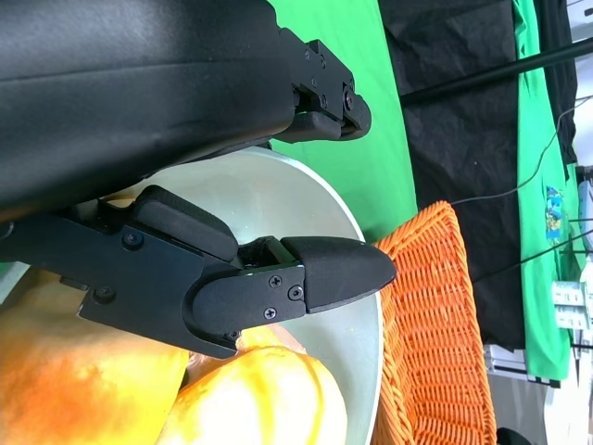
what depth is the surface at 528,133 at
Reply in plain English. The surface at 528,133 appears at a camera distance of 71.8 cm.
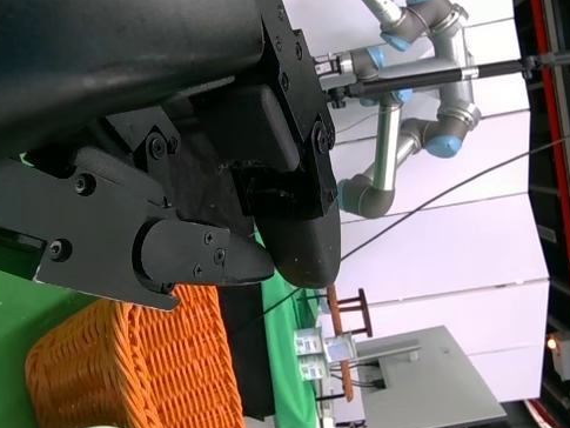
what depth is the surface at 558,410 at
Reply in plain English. The surface at 558,410 appears at a camera distance of 533.4 cm.
